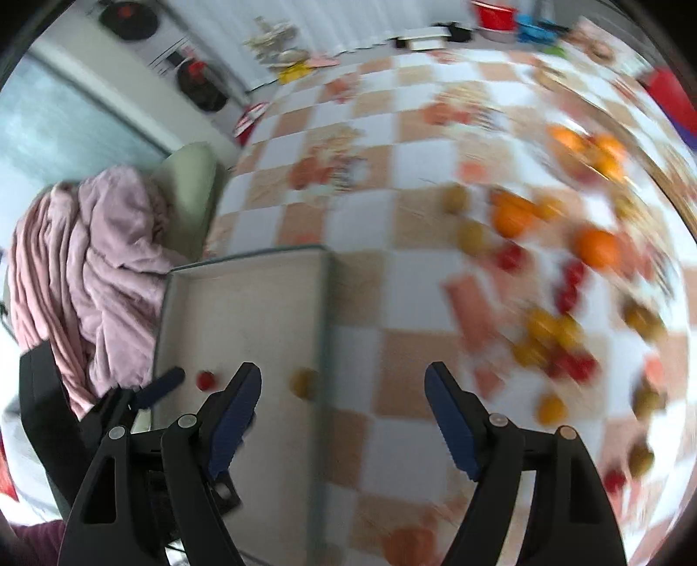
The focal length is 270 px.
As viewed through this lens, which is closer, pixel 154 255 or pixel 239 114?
pixel 154 255

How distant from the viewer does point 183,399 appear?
25.3 centimetres

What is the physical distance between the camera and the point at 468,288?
0.18 m

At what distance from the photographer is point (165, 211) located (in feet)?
1.93

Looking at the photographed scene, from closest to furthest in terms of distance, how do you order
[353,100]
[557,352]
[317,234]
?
[557,352] → [317,234] → [353,100]

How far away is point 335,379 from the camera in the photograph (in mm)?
203

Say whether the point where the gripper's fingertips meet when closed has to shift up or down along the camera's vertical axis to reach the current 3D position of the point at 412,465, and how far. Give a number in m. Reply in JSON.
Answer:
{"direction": "down", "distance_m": 0.085}

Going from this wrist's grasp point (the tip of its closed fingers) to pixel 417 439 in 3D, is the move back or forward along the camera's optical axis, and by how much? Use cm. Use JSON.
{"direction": "forward", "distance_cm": 3.7}

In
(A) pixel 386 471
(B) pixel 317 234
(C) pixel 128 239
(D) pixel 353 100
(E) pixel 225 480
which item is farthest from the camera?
(C) pixel 128 239

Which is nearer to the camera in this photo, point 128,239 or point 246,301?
point 246,301

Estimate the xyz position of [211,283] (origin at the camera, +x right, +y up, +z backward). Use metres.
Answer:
(-0.149, 0.016, -0.282)

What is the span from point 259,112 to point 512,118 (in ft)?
4.53

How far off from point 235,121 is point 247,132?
52.2cm

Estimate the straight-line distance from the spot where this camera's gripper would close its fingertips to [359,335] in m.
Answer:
0.08

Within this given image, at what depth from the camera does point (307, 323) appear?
0.22 meters

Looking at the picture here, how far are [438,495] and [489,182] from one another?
0.26 metres

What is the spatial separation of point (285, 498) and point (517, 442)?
21.1cm

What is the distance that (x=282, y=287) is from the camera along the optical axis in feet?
0.80

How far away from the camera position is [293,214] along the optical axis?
0.28 metres

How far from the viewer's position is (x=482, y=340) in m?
0.17

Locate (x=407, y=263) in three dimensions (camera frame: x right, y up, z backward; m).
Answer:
(0.052, 0.027, -0.209)

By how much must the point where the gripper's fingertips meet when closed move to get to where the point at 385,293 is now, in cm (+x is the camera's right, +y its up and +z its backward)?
(3.3, 3.9, -7.9)

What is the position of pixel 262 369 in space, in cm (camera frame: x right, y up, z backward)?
(-7.1, -6.5, -22.6)

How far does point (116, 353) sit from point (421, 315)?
1.991ft

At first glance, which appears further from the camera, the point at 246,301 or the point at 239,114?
the point at 239,114

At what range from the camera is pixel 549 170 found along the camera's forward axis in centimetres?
17.4

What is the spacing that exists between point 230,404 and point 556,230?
0.809 feet
